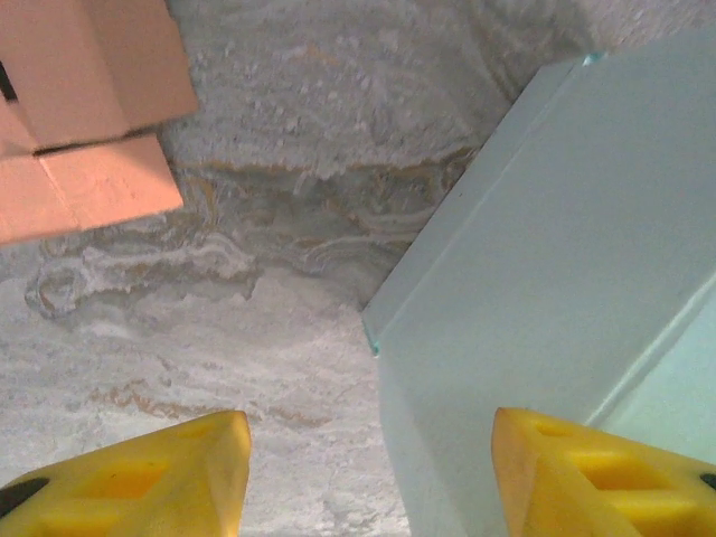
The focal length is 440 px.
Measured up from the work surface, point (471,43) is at 0.0 inches.
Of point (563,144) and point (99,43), point (563,144) is higher.
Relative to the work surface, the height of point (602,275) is 4.5 inches.
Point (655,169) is 4.1 inches above the work surface.
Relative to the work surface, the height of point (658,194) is 4.4 inches.
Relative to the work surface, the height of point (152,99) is 0.9 inches.
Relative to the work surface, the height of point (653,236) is 4.7 inches.
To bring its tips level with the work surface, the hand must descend 5.4 inches.
